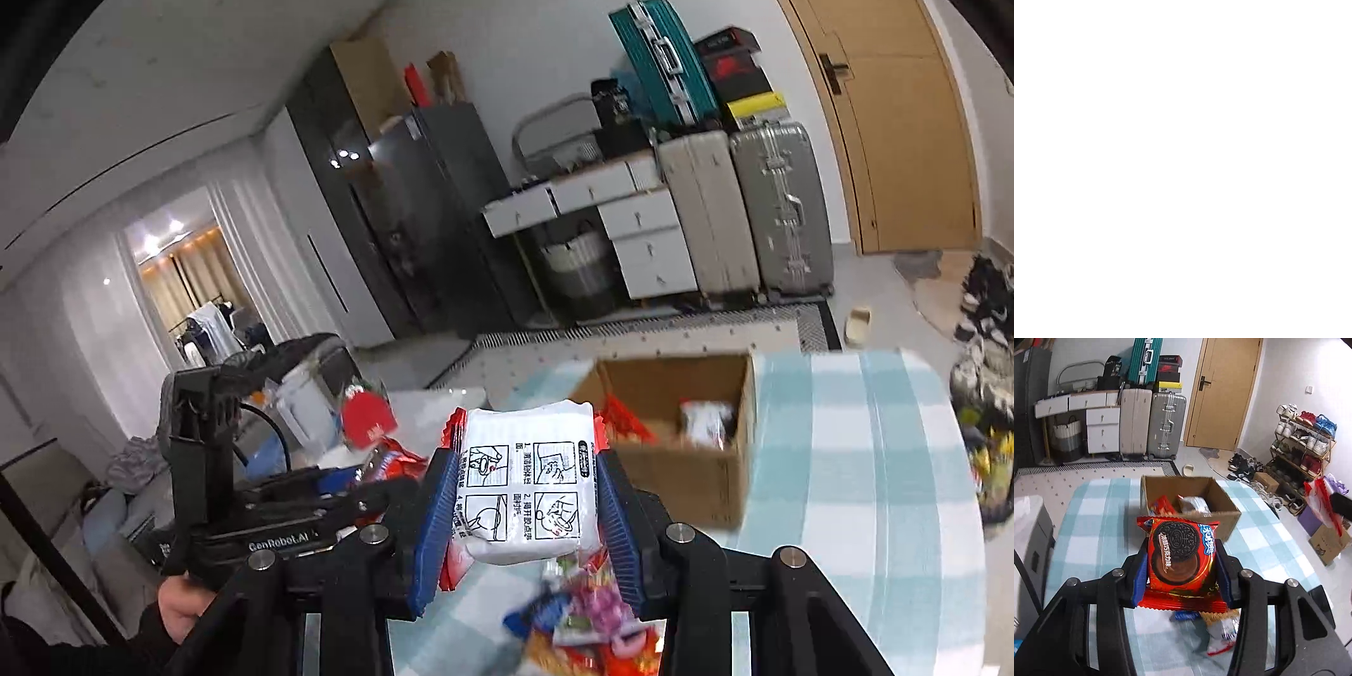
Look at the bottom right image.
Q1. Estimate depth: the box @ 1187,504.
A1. 44.2 centimetres

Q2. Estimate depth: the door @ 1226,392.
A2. 192.4 centimetres

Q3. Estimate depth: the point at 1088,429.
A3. 130.6 centimetres

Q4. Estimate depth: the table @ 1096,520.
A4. 39.5 centimetres

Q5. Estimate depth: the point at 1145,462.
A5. 167.0 centimetres

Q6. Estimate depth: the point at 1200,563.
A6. 9.5 centimetres

